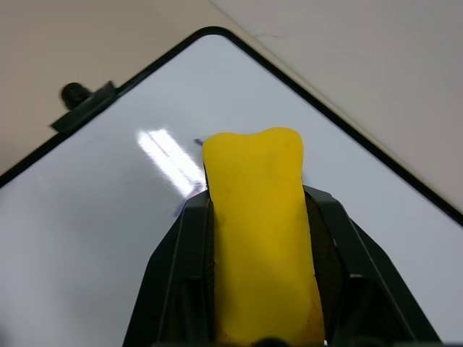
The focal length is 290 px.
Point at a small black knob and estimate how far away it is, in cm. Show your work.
Position in the image: (74, 93)
Edges: (64, 101), (84, 86)
Apparent size = sqrt((84 - 64)^2 + (101 - 86)^2) = 25 px
Actual size: about 1.1 cm
Depth = focal length * actual size / apparent size = 290 * 1.1 / 25 = 12.8 cm
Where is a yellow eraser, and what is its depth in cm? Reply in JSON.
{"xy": [268, 298], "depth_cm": 7.5}
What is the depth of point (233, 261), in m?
0.08
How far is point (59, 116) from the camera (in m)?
0.13
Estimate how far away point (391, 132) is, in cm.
13.6
